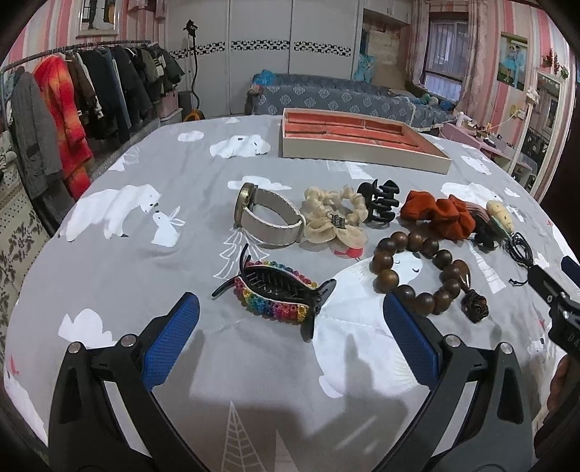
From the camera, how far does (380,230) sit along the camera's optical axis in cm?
23.2

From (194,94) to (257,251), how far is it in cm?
342.5

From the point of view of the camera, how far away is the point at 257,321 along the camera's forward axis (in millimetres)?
153

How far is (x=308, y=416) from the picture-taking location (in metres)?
0.102

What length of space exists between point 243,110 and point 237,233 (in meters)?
3.617

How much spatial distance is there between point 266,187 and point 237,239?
0.097 meters

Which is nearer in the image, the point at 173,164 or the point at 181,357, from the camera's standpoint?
the point at 181,357

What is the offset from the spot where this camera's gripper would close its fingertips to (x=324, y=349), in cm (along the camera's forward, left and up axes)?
(0.7, -2.4, -4.7)

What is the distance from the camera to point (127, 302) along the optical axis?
0.486 feet

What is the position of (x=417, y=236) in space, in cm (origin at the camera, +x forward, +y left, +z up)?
(20.4, -13.1, -0.5)

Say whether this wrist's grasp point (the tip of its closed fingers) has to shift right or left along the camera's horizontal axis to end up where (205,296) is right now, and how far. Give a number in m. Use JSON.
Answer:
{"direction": "left", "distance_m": 0.067}

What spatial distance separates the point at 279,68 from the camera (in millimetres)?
2785

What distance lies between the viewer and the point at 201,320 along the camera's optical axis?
14.9 centimetres

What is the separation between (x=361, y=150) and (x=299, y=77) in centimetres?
321.7

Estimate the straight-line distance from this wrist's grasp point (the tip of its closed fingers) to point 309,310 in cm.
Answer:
2.6

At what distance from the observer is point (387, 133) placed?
20.21 inches

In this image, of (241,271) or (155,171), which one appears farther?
(155,171)

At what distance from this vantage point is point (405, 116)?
1.554 m

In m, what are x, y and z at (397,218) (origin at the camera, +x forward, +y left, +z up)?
(0.249, -0.131, 0.016)

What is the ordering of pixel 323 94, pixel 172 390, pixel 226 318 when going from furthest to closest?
pixel 323 94
pixel 226 318
pixel 172 390

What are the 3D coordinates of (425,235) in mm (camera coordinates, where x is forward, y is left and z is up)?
(227, -157, -4)

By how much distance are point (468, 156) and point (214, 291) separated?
71.3cm

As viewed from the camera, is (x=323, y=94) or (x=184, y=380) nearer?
(x=184, y=380)

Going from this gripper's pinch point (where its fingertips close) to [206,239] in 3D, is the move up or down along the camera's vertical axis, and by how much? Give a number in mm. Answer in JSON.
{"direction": "up", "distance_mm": 27}

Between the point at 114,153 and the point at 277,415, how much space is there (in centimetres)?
195.6

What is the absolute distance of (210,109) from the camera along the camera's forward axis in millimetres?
3071

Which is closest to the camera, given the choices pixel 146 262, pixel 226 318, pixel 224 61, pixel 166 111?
pixel 226 318
